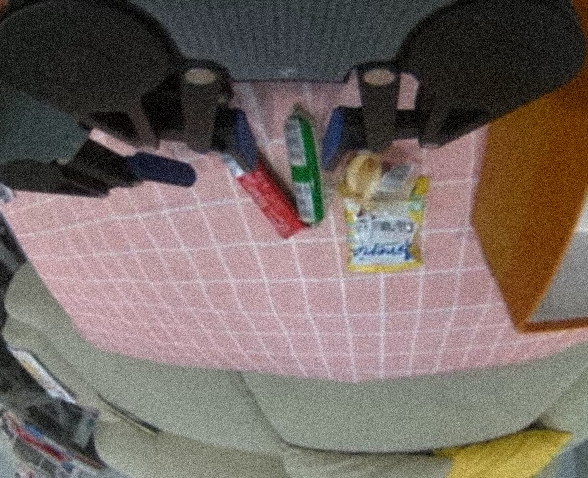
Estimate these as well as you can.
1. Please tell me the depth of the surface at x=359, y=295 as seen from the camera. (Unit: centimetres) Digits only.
29.4
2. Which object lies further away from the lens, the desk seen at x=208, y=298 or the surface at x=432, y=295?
desk seen at x=208, y=298
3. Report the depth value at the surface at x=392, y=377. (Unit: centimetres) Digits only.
39.2
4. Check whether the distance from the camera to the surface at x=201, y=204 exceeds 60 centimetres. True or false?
false
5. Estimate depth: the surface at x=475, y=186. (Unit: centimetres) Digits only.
20.6
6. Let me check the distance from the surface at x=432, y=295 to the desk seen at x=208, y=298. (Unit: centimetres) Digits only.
24.6
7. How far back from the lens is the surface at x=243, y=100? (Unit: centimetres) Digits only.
20.1
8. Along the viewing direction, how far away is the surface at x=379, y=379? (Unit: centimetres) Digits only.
40.7
